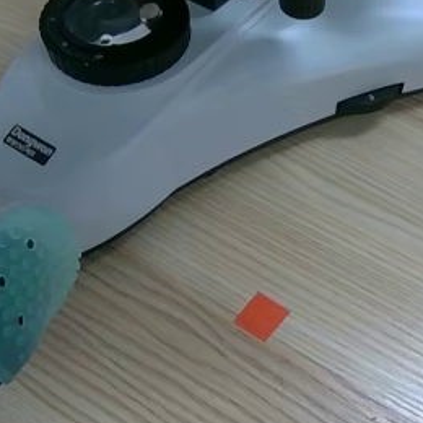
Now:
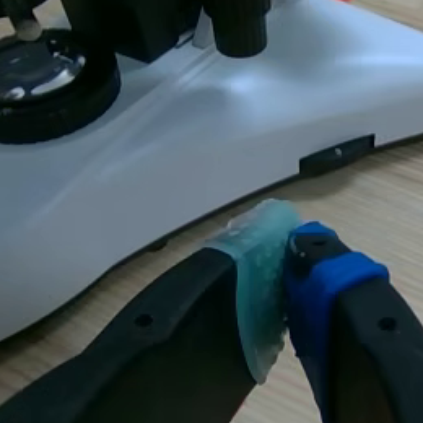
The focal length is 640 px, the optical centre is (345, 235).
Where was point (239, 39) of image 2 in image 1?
[303, 4]
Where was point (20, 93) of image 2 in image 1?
[109, 40]
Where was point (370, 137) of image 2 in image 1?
[399, 85]
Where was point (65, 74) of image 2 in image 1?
[146, 22]
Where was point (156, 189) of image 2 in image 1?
[217, 127]
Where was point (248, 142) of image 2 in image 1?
[296, 87]
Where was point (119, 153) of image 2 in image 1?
[190, 97]
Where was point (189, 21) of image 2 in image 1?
out of view
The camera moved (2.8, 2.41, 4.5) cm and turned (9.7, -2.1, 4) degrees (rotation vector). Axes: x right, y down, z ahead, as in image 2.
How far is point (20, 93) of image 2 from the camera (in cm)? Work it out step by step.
Same point in image 1: (109, 40)
Lens distortion: too large to triangulate
Depth ≈ 24.1 cm
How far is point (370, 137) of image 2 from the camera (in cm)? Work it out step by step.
Same point in image 1: (399, 85)
Lens distortion: small
Corrected for the turn = (399, 85) rotated by (-9.7, 2.1, -4) degrees = (414, 191)
Disparity in y = 191 - 137 = 54 px
Pixels from centre = 191 - 235 = -44 px
Depth = (focal length · move down - pixels from centre · move ahead) / disparity = (640 · 2.41 - (-44) · 4.5) / 54 = (1542.4 - (-198)) / 54 = 1740.4 / 54 = 32.2 cm
